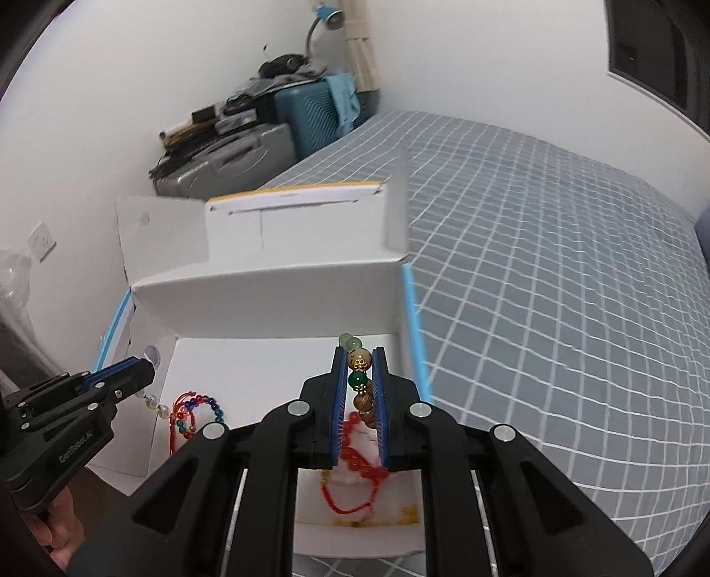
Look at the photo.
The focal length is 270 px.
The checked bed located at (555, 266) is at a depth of forty centimetres.
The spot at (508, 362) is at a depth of twenty-nine centimetres.
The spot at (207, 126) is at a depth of sixty-five centimetres.
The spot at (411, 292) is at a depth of twenty-two centimetres.
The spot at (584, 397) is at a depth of twenty-three centimetres.
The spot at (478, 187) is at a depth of sixty-one centimetres.
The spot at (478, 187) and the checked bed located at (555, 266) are thirty-one centimetres apart.
